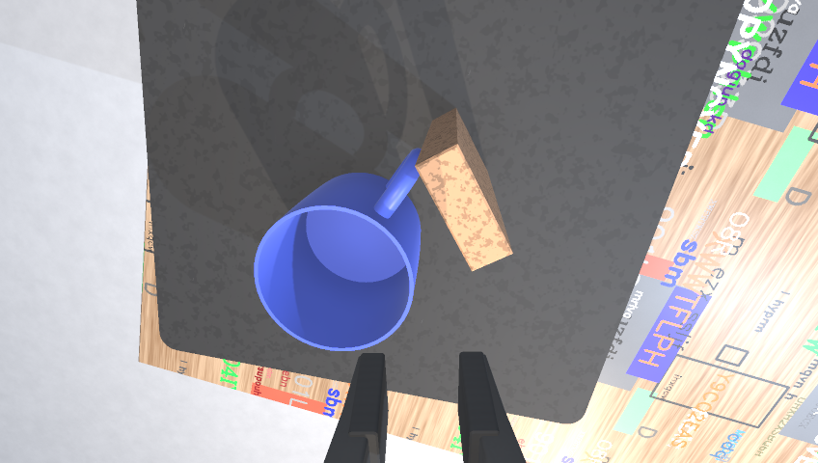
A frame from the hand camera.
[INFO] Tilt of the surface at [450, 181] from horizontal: 0°
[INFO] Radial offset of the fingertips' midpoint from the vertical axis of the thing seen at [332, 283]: 5.2 centimetres
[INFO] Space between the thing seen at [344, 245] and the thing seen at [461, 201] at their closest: 0.7 centimetres
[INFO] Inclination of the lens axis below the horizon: 68°
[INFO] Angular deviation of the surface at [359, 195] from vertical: 1°
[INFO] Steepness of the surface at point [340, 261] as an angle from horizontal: 0°
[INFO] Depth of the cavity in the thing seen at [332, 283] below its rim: 7.4 centimetres
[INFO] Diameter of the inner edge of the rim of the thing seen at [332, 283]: 7.9 centimetres
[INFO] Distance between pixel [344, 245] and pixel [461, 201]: 16.3 centimetres
